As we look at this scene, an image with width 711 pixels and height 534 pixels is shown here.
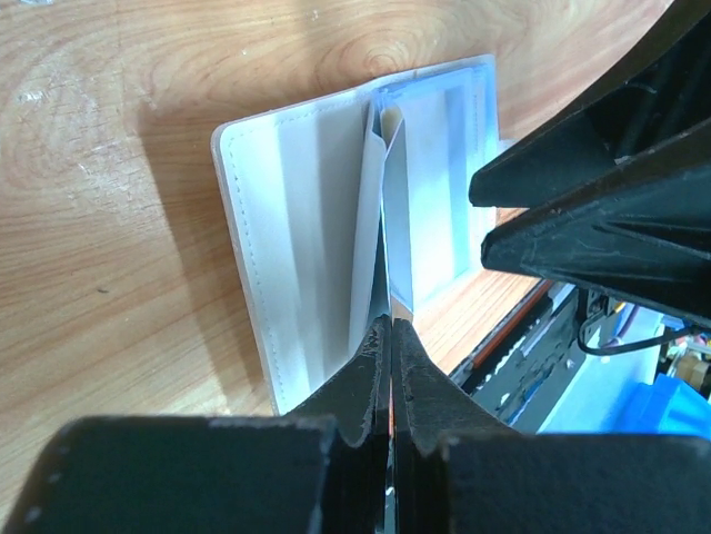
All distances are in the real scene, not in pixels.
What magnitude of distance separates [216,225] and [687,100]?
0.507ft

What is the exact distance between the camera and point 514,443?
32 mm

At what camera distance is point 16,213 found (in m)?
0.109

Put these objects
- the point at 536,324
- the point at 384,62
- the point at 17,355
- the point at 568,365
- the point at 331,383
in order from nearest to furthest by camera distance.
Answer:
the point at 331,383, the point at 17,355, the point at 384,62, the point at 536,324, the point at 568,365

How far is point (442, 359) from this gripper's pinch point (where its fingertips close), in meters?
0.118

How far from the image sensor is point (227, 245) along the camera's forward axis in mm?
147

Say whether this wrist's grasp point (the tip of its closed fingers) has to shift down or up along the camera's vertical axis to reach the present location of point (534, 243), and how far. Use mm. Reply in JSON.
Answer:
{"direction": "up", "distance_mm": 26}

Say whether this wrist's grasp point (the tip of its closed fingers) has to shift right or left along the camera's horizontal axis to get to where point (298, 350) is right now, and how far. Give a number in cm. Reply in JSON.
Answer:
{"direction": "left", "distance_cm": 3.0}

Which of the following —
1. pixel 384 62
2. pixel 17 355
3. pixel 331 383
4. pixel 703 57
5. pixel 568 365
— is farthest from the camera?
pixel 568 365

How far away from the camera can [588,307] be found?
403mm

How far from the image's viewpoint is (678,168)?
0.381 ft

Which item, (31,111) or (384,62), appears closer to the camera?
(31,111)

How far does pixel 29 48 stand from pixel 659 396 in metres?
0.819

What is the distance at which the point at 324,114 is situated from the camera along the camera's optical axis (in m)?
0.150

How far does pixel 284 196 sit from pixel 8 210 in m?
0.064

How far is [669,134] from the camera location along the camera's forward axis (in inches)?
6.11

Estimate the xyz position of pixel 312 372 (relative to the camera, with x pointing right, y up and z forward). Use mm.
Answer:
(-14, -35, 163)

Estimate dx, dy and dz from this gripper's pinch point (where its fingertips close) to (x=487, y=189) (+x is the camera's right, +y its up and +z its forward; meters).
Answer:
(0.037, 0.048, 0.026)

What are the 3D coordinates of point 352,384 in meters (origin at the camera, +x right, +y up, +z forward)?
(0.000, -0.023, 0.093)

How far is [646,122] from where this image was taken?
6.06 inches

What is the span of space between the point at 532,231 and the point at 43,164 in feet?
0.406

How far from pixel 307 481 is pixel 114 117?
112mm

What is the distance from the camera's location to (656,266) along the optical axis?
0.143m

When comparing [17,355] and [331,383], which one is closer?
[331,383]

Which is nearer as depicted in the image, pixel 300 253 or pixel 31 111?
pixel 31 111

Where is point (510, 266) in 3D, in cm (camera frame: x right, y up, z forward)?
(4.9, 0.0, 14.8)

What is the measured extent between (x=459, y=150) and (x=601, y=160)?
0.209 feet
